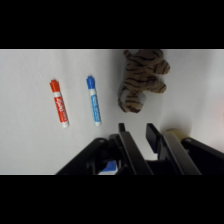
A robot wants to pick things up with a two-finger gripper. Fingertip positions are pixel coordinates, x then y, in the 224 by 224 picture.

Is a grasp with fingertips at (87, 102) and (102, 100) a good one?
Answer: Yes

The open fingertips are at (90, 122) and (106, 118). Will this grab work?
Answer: No

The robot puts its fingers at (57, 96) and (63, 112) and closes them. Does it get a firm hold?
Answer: No

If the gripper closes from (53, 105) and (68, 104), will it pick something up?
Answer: Yes

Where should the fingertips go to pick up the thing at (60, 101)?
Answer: [[53, 105], [67, 102]]

